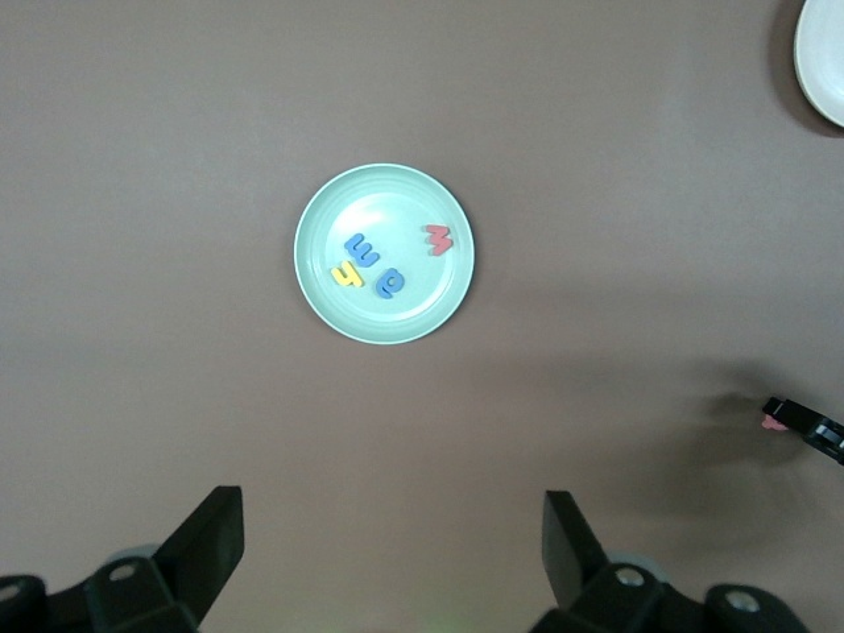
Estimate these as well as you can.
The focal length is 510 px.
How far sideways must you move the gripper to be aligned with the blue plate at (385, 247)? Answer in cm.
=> 3.6 centimeters left
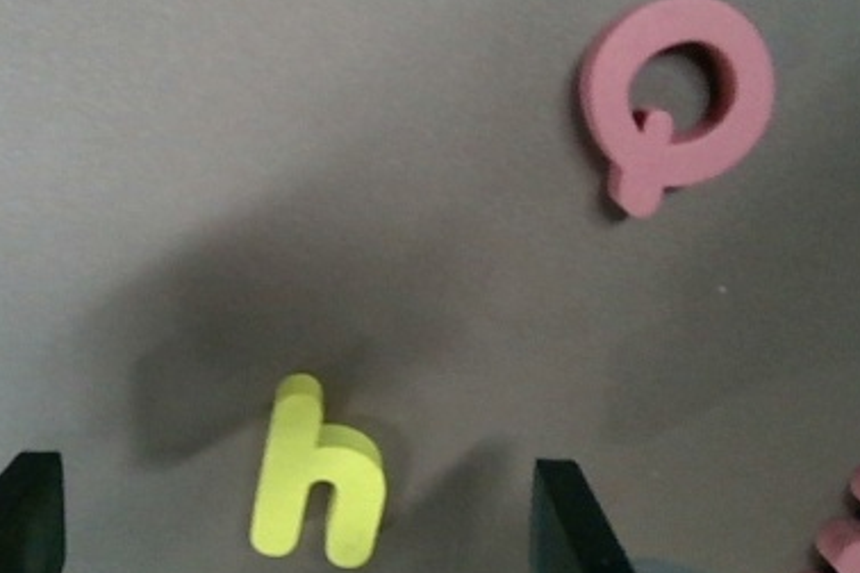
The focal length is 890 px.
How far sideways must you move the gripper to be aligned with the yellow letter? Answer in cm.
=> 0.2 centimeters right
